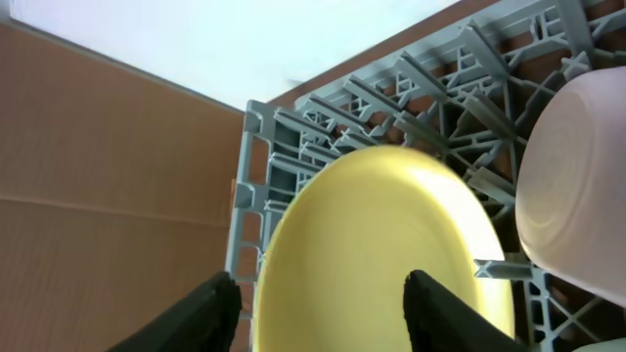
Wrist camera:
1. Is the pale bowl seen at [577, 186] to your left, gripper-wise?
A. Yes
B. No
B.
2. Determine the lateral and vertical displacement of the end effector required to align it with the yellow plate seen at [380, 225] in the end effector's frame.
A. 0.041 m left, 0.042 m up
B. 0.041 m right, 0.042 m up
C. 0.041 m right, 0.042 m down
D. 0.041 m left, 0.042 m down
C.
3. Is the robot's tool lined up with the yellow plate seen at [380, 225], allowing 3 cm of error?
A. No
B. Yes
A.
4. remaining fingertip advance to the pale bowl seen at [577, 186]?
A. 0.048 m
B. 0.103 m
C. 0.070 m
A.
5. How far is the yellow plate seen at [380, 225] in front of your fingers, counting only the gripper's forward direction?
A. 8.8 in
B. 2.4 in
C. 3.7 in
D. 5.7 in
C.
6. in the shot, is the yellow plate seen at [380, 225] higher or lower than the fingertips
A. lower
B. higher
B.
